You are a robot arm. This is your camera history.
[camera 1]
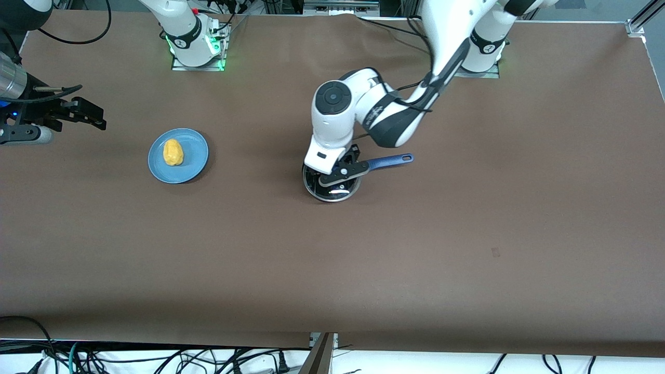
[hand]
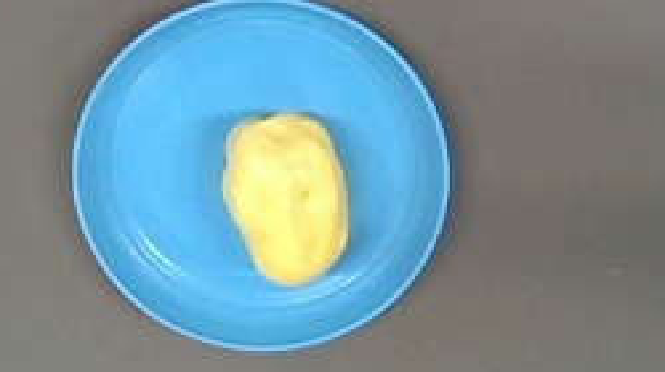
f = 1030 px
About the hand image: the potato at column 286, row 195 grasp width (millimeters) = 60
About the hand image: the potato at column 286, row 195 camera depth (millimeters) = 508
